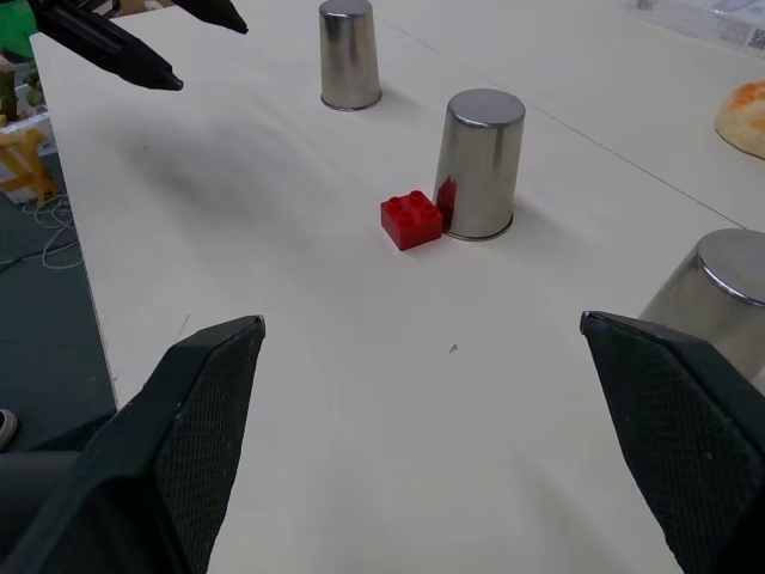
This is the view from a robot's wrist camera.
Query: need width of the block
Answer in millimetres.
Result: 38 millimetres
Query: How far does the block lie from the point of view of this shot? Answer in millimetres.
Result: 298 millimetres
